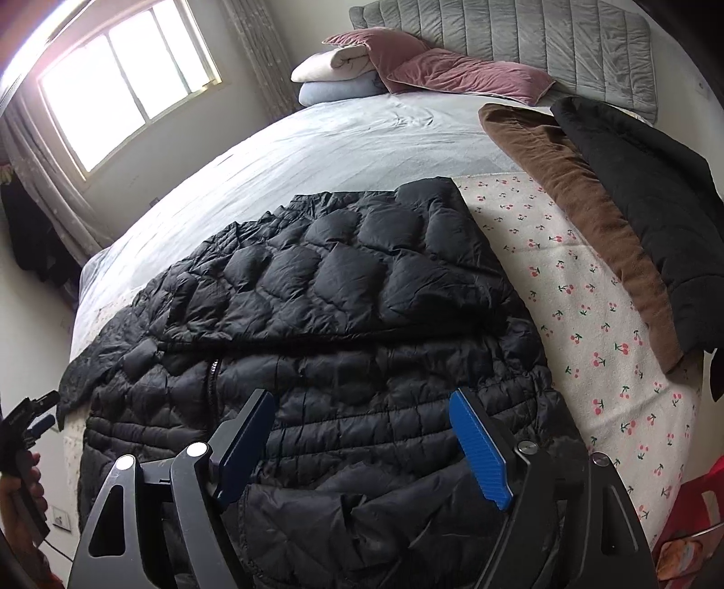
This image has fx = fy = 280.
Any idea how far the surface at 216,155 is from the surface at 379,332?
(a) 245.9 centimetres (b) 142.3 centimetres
(a)
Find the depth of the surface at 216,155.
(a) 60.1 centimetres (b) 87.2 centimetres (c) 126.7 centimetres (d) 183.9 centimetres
(d)
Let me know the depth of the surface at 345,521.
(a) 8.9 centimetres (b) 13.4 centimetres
(b)
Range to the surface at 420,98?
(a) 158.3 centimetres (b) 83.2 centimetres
(b)
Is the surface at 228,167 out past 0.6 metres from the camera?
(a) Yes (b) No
(a)
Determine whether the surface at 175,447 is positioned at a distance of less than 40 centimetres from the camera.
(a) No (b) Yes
(b)
